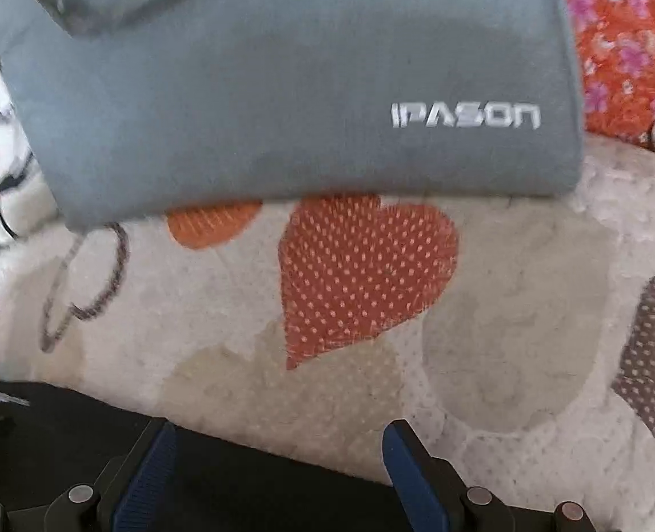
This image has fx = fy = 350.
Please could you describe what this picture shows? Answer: A grey item with white lettering lies on a pale quilted fabric decorated with hearts and other shapes, with dark gripper fingers at the bottom and a bright floral fabric in the top right corner.
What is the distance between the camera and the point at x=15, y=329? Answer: Roughly 9.0in
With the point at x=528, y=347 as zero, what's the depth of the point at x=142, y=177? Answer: Roughly 3.2in
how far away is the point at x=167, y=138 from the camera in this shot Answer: Roughly 7.3in
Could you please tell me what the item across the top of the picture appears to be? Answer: A grey fabric bag or pouch
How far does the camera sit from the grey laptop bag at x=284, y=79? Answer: Roughly 6.2in
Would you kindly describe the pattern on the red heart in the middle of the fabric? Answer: Small pale dots
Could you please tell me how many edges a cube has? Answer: A cube has 12 edges.
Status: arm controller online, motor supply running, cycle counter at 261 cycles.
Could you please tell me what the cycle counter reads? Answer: The cycle counter reads 261 cycles.
